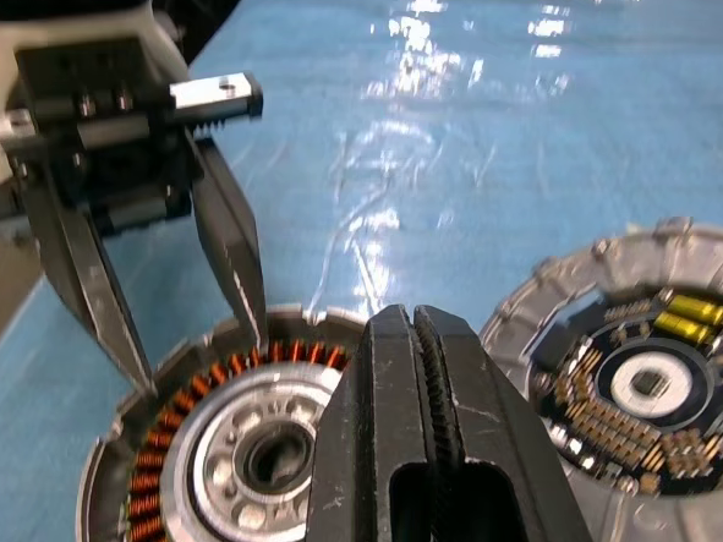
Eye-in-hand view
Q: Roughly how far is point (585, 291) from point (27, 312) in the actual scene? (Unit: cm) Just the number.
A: 22.5
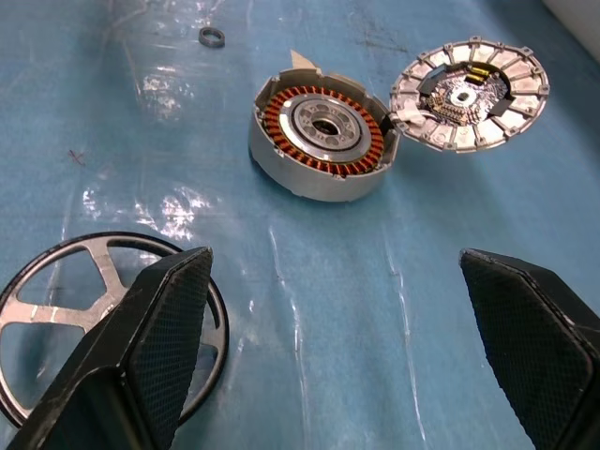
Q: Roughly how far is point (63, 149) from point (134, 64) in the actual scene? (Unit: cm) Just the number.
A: 8.9
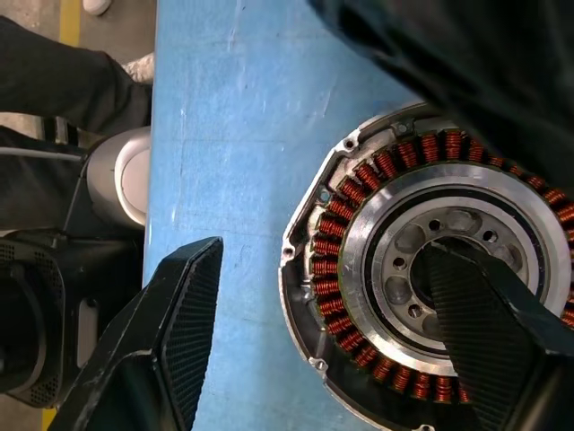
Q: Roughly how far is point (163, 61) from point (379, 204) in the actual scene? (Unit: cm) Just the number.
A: 13.6
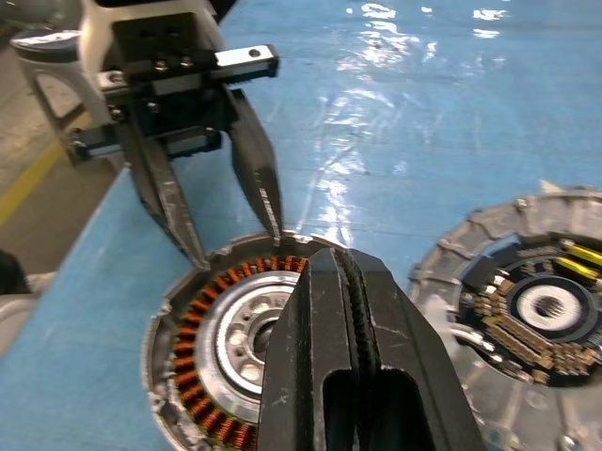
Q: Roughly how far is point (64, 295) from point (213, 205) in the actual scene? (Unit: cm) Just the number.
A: 9.5
